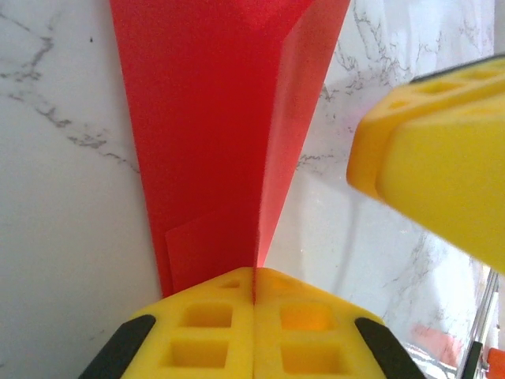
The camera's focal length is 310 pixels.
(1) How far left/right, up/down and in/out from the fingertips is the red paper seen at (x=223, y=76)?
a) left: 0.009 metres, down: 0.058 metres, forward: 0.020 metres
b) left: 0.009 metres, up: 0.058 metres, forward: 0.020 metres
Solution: b)
